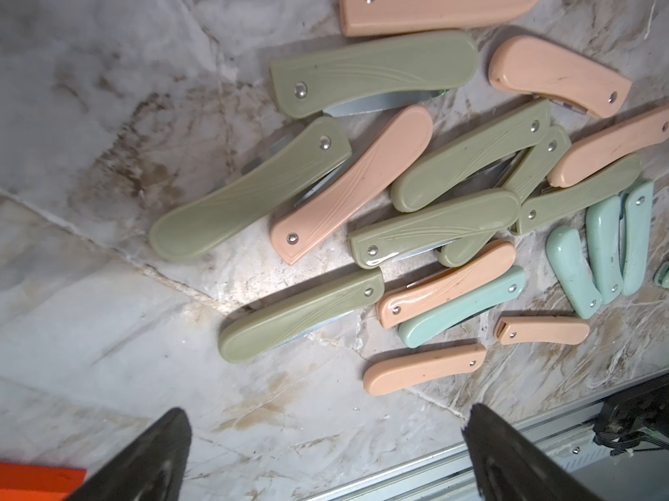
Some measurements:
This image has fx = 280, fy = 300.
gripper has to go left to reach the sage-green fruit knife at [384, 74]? No.
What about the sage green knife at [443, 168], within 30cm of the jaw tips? Yes.
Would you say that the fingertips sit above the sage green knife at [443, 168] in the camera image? No.
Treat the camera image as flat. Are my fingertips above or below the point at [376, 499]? Above.
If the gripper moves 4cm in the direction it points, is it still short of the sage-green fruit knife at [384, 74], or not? Yes.
